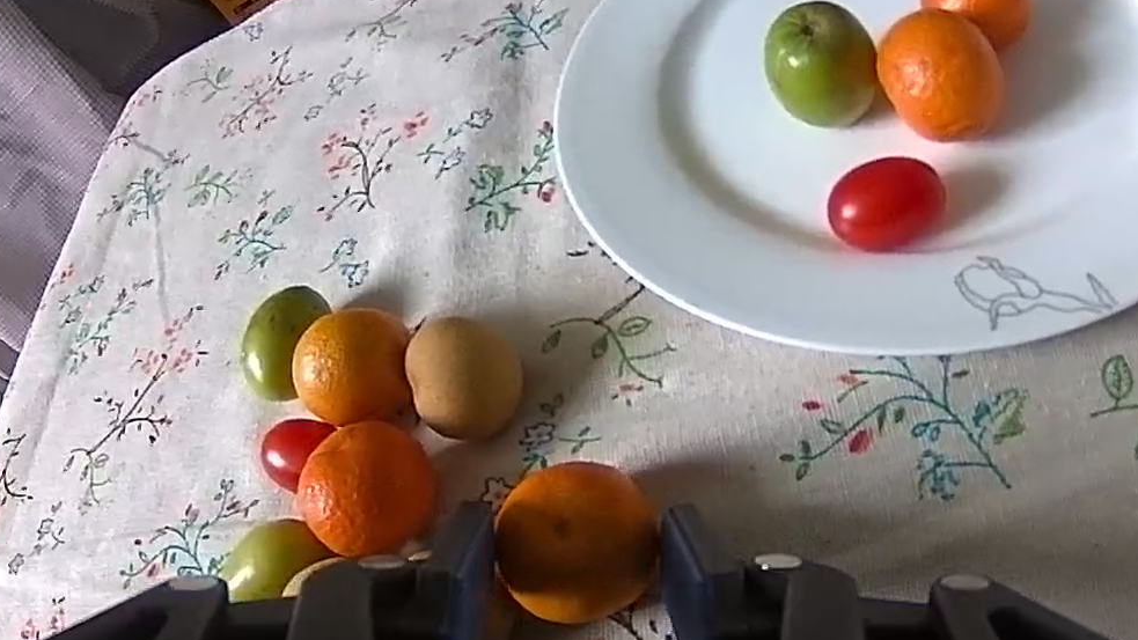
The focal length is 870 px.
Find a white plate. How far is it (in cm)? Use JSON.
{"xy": [1130, 147], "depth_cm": 16.9}
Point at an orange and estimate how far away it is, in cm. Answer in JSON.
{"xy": [577, 534], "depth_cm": 13.8}
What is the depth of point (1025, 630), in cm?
7.6
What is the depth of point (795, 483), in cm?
16.9
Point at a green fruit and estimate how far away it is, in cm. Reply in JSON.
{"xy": [821, 53], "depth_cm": 19.2}
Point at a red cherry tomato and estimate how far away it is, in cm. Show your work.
Pixel: (885, 205)
Edge pixels: (865, 163), (905, 243)
Span in pixels = sqrt((905 - 865)^2 + (243 - 163)^2) = 89 px
True span ≈ 1.9 cm
Depth = focal length * true span / span in pixels = 870 * 1.9 / 89 = 18.6 cm
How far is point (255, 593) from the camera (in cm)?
19.0
